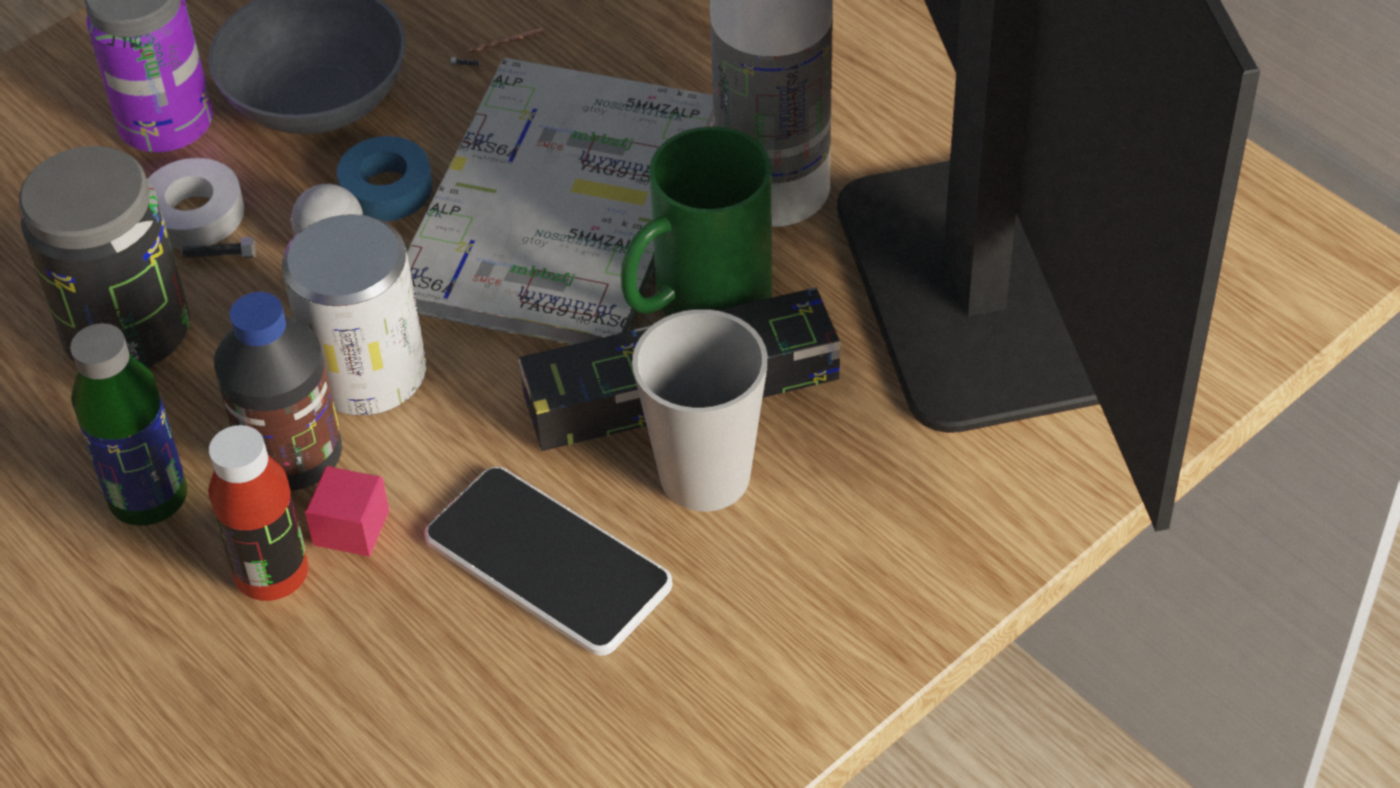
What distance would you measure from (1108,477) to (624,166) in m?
0.390

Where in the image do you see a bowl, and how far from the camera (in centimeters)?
(307, 61), 171.3 centimeters

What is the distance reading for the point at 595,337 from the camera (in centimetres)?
153.4

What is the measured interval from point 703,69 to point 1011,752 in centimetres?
84.6

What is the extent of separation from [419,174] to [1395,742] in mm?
1152

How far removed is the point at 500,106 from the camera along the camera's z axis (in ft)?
5.454

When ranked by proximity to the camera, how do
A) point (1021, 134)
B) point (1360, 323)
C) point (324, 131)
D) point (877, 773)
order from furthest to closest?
1. point (877, 773)
2. point (324, 131)
3. point (1360, 323)
4. point (1021, 134)

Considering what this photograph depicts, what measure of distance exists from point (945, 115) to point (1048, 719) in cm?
81.3

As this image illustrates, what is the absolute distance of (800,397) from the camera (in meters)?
1.510

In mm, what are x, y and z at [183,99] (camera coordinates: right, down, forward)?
(-345, -197, 1633)

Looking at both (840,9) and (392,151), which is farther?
(840,9)

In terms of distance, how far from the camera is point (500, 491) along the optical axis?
146.0 centimetres

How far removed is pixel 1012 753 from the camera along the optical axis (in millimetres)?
2269

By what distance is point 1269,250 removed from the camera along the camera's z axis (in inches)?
62.12

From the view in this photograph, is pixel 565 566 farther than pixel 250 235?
No

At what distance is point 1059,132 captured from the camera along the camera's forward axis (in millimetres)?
1356

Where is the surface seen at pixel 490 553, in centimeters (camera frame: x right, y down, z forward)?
(-12.3, 9.3, 143.1)

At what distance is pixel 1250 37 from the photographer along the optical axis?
162.6 centimetres

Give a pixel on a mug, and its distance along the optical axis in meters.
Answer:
(705,240), 1.479 meters
